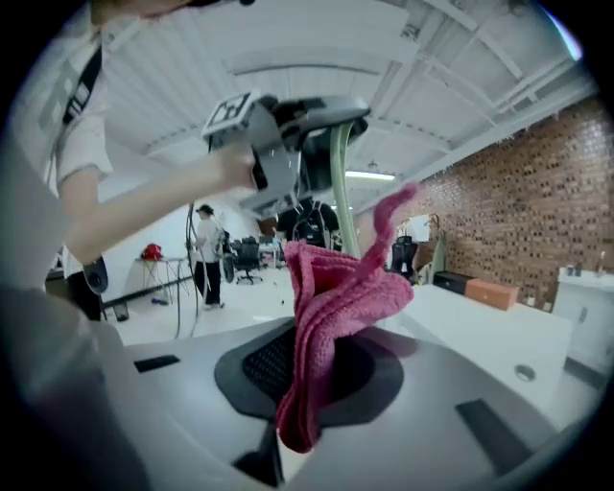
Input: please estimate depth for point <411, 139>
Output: Roughly 67.4 inches.
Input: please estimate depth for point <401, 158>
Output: Roughly 100.9 inches.
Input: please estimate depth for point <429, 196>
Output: Roughly 95.8 inches.
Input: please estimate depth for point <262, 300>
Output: Roughly 96.3 inches.
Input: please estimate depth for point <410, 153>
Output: Roughly 91.5 inches.
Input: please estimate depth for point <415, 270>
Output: Roughly 88.7 inches.
